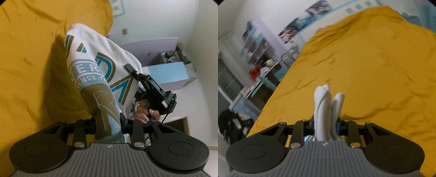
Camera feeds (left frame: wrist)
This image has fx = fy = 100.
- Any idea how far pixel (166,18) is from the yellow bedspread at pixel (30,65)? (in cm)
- 248.3 centimetres
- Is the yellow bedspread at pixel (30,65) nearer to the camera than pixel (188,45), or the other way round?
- the yellow bedspread at pixel (30,65)
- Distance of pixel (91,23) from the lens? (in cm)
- 67.4 centimetres
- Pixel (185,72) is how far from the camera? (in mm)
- 1651 millimetres
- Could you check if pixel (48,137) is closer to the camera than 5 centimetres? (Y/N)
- N
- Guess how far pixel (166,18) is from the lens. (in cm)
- 151.9 centimetres
